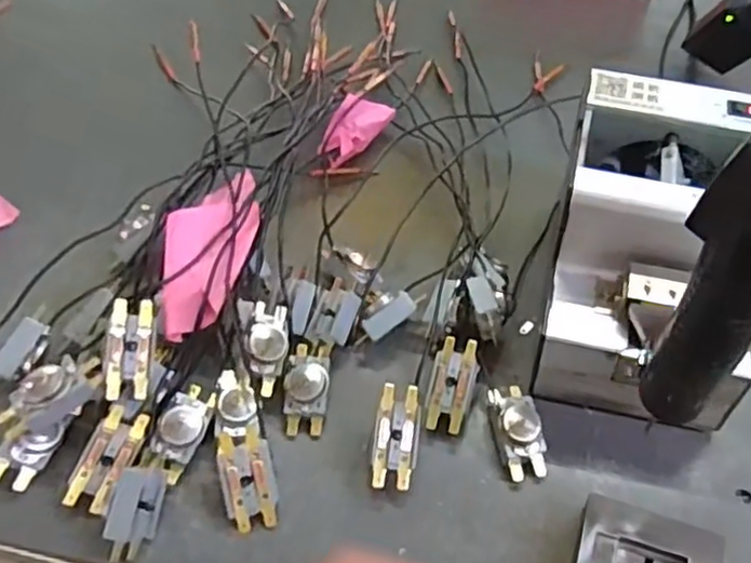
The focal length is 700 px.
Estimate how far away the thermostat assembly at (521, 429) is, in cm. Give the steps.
Endpoints: (499, 387), (520, 483)
Real size ≈ 6.3 cm
Size in the image = √((520 − 499)² + (483 − 387)²) = 98 px
Depth = focal length × real size ÷ size in the image = 700 × 6.3 ÷ 98 = 45.0 cm
